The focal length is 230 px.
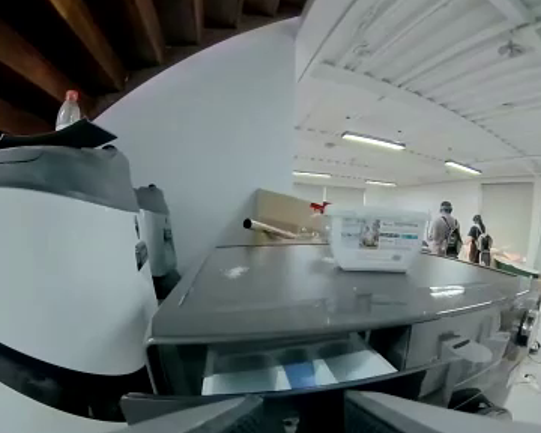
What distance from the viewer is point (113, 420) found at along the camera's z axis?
23.5 centimetres

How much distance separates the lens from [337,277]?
11.51 inches

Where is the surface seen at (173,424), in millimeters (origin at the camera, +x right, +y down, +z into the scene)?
(-36, 66, 53)

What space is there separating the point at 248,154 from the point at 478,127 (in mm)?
3482

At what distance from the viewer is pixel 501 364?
0.571 ft

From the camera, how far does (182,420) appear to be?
0.057 m

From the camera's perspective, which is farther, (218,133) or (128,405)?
(218,133)

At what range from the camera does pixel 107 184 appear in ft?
1.229

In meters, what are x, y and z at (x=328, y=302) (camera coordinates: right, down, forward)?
(0.054, 0.080, 0.196)

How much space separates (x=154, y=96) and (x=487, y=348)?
6.041 ft

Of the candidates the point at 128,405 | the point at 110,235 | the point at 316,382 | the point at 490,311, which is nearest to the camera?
the point at 128,405

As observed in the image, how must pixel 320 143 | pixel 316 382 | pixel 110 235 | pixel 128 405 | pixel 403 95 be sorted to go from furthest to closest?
pixel 320 143
pixel 403 95
pixel 110 235
pixel 316 382
pixel 128 405

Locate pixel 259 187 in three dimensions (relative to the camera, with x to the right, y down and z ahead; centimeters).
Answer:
(-7.9, -20.5, 162.5)

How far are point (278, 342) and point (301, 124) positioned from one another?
4.046 m

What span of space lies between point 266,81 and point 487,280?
176.0 cm

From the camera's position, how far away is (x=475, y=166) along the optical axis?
12.706ft

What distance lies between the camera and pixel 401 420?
1.77 inches

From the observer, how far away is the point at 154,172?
1.417 metres

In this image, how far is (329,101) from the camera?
2.983m

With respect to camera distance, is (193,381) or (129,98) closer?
(193,381)

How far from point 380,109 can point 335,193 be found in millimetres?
2673

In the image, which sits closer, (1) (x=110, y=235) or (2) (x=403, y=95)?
(1) (x=110, y=235)

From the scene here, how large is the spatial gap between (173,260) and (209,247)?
0.348 metres
